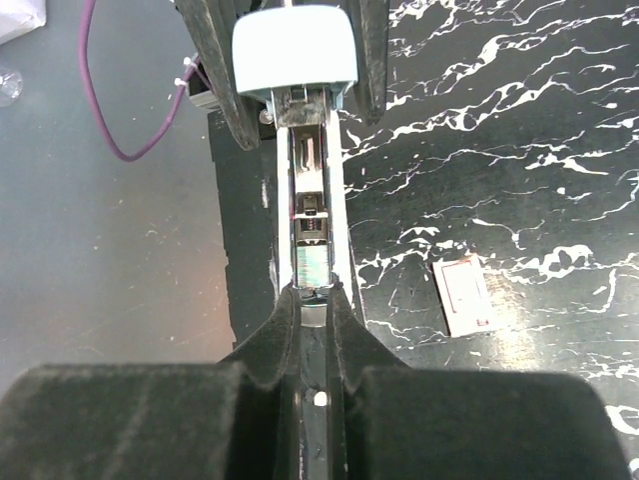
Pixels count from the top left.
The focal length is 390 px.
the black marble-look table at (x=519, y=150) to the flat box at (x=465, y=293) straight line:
5.7 in
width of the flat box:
1.6 in
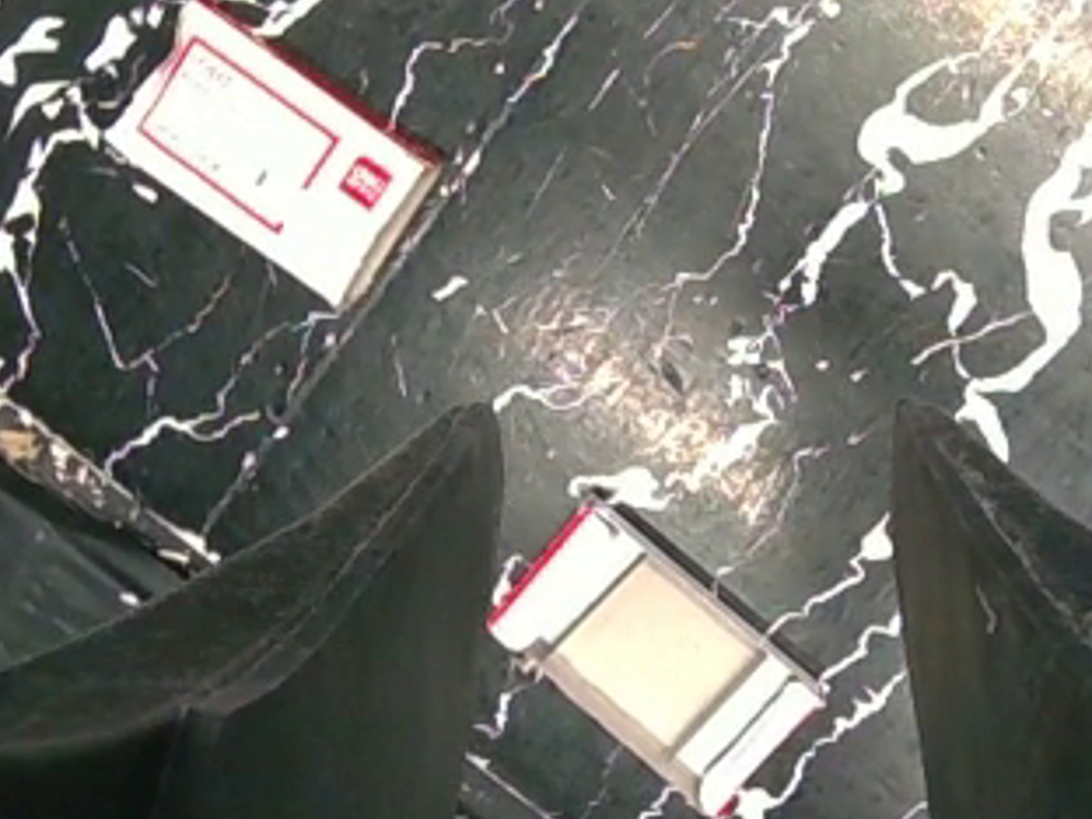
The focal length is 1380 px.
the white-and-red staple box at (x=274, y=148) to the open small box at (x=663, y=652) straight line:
5.7 in
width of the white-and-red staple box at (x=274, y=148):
1.6 in
